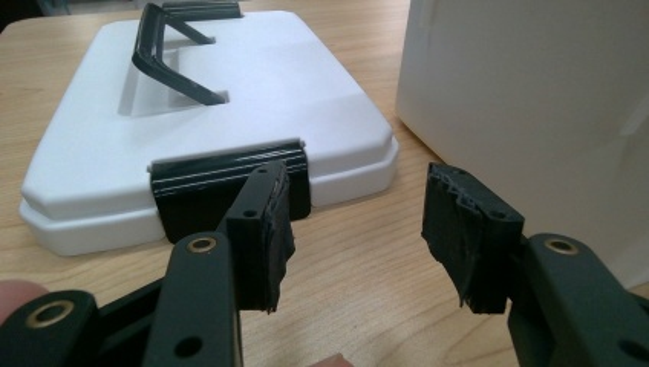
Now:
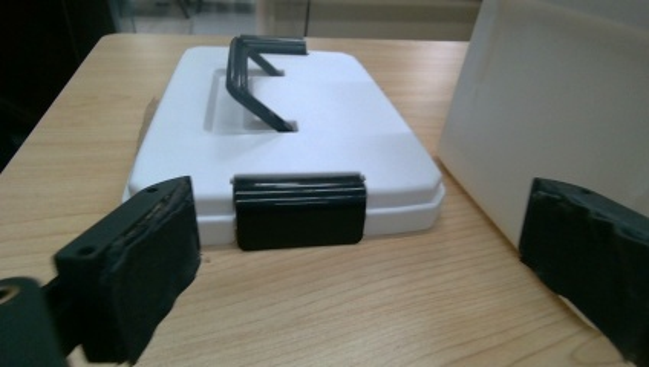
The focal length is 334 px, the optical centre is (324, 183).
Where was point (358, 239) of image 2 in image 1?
[307, 212]
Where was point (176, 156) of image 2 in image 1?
[83, 149]
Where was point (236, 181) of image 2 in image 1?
[154, 168]
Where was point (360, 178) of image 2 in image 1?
[300, 144]
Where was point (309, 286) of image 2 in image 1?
hidden
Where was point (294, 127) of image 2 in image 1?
[225, 98]
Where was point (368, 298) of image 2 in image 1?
[320, 278]
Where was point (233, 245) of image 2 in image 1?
[164, 241]
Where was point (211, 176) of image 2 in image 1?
[125, 167]
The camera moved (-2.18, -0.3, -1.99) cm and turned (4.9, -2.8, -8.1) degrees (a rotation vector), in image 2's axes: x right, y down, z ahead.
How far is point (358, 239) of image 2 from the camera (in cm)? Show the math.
Match in image 1: (307, 212)
Lens distortion: small
Without the rotation = (307, 212) rotated by (-4.9, 2.8, 8.1) degrees = (317, 239)
Parallax in x = 317 − 358 = -41 px
Pixels from centre = 317 − 324 = -7 px
Depth = (focal length × move right − pixels from centre × move ahead) / parallax = (334 × (-2.18) − (-7) × (-1.99)) / (-41) = (-728.12 − 13.93) / (-41) = -742.05 / (-41) = 18.1 cm
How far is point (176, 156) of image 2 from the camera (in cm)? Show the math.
Match in image 1: (83, 149)
Lens distortion: small
Without the rotation = (83, 149) rotated by (-4.9, 2.8, 8.1) degrees = (114, 147)
Parallax in x = 114 − 176 = -62 px
Pixels from centre = 114 − 324 = -210 px
Depth = (focal length × move right − pixels from centre × move ahead) / parallax = (334 × (-2.18) − (-210) × (-1.99)) / (-62) = (-728.12 − 417.9) / (-62) = -1146.02 / (-62) = 18.5 cm
